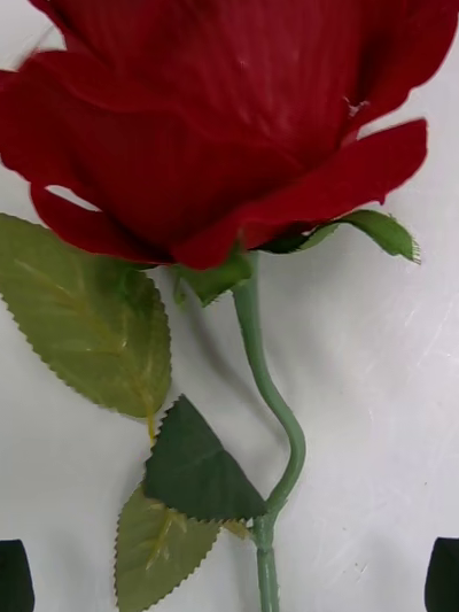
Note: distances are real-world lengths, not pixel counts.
**Please compute the straight-line distance between the spot at [177, 279] and the spot at [399, 534]. Roughly is fine.**
Roughly 10 cm.

**Report the depth value at the spot at [329, 565]. Roughly is fine.**
Its depth is about 14 cm.

**How far is it from the spot at [329, 565] over to the spot at [217, 376]? Roughly is fine.**
It comes to 7 cm.

**Give me the depth of the spot at [158, 353]. Roughly is fine.**
13 cm, roughly.

